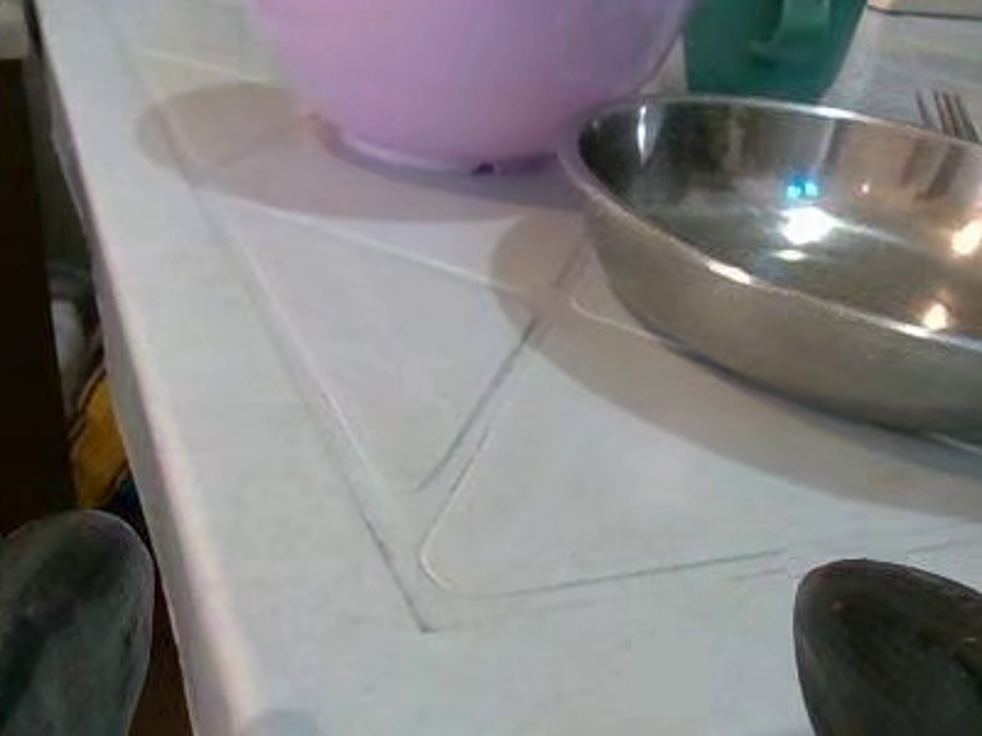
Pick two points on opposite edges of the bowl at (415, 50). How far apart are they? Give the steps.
Real span: about 11.3 cm
Edges: (276, 50), (668, 50)
Span in the image = 668 - 276 = 392 px
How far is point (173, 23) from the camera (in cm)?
41.8
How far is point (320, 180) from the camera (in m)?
0.282
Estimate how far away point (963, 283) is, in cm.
25.7
